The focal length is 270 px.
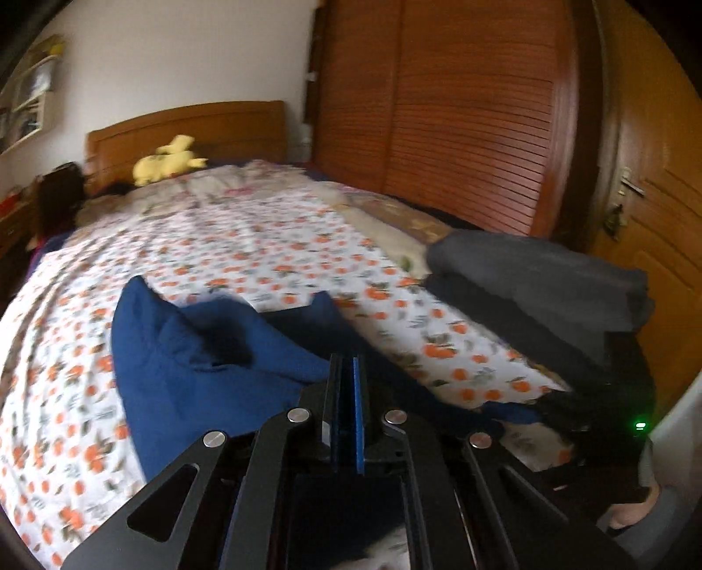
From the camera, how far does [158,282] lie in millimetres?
473

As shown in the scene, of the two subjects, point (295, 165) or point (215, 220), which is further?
point (295, 165)

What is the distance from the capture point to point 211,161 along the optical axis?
131.0 cm

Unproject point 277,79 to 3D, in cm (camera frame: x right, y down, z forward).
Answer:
(-52.8, -159.9, 147.1)

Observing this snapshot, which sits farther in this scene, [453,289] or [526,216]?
[526,216]

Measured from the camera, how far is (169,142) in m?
1.258

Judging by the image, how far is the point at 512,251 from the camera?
0.356m

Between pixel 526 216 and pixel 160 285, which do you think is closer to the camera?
pixel 160 285

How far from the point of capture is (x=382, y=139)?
1.008 m

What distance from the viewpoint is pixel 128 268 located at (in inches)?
20.06

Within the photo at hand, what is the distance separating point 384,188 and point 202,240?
0.771 metres

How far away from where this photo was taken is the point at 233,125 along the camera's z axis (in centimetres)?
145.2

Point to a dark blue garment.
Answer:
[211, 360]

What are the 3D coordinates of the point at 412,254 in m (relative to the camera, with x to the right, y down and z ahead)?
(0.139, -0.089, 0.573)

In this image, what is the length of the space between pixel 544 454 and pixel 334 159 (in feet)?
5.072

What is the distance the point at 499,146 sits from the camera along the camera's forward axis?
1.954 ft

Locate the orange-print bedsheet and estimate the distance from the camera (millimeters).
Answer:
(263, 244), 635 millimeters

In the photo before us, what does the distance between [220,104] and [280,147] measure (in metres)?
0.575

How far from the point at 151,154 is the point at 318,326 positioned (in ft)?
5.813

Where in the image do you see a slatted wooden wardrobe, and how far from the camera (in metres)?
(461,131), 0.687 metres
